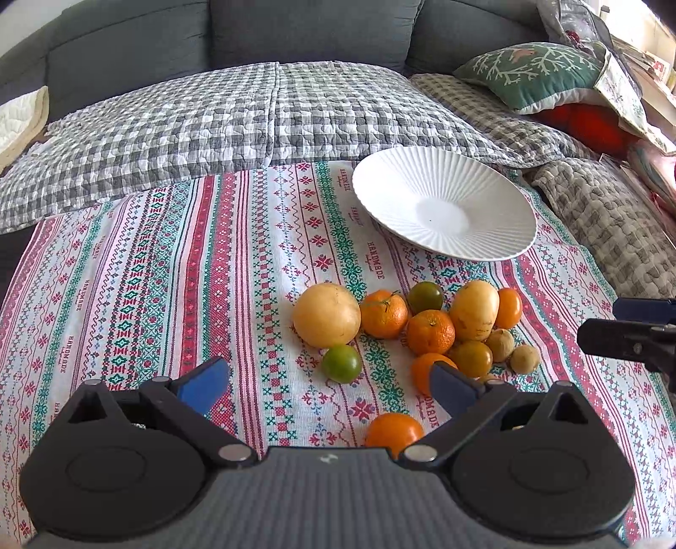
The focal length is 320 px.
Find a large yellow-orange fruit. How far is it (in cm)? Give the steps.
Position in the image: (327, 315)
Opposite edges: (293, 322), (359, 308)
Apparent size = √((359 − 293)² + (322 − 308)²) = 67 px
Physical size ≈ 4.9 cm
Depth = focal length × physical size / apparent size = 320 × 4.9 / 67 = 23.4 cm
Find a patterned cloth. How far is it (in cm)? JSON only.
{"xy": [127, 290], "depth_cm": 26.8}
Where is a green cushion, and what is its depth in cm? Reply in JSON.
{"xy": [533, 77], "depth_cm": 40.1}
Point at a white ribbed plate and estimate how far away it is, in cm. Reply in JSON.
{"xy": [442, 201], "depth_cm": 35.8}
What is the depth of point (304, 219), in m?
0.331
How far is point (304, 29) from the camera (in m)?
0.622
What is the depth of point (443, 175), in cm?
36.9
